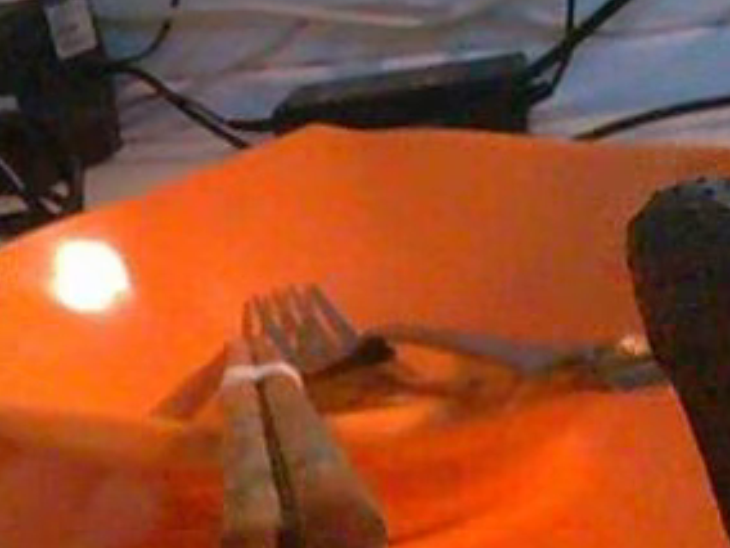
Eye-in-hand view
Which of point (x=525, y=477) and the fork seen at (x=296, y=322) is at the greater distance from the camera? Answer in a sentence. -> Between point (x=525, y=477) and the fork seen at (x=296, y=322), the object deeper in the scene is the fork seen at (x=296, y=322).
Which is the closer of the two, point (x=278, y=340) or point (x=73, y=75)? Answer in a sentence. -> For point (x=278, y=340) versus point (x=73, y=75), closer to the camera is point (x=278, y=340).
How far does point (x=404, y=78) sit from the fork seen at (x=296, y=322)? Answer in a sentence. -> Taking depth into account, the fork seen at (x=296, y=322) and point (x=404, y=78) are 28 cm apart.
Depth estimate for point (x=266, y=14), please. Tell me briefly. -> The depth of point (x=266, y=14) is 60 cm.
point (x=304, y=358) or point (x=515, y=75) nearer to camera
Answer in a sentence. -> The nearer to the camera, of point (x=304, y=358) and point (x=515, y=75), is point (x=304, y=358).
Looking at this photo, what's the depth of point (x=404, y=78)? Tell me briefly. -> From the lens, point (x=404, y=78) is about 55 cm away.
How far are point (x=73, y=75) and point (x=278, y=340) from each other? Answer in a sentence. -> Taking depth into account, point (x=73, y=75) and point (x=278, y=340) are 37 cm apart.
From point (x=525, y=477), how far is point (x=266, y=14)? Tell me briefly. -> Point (x=525, y=477) and point (x=266, y=14) are 41 cm apart.
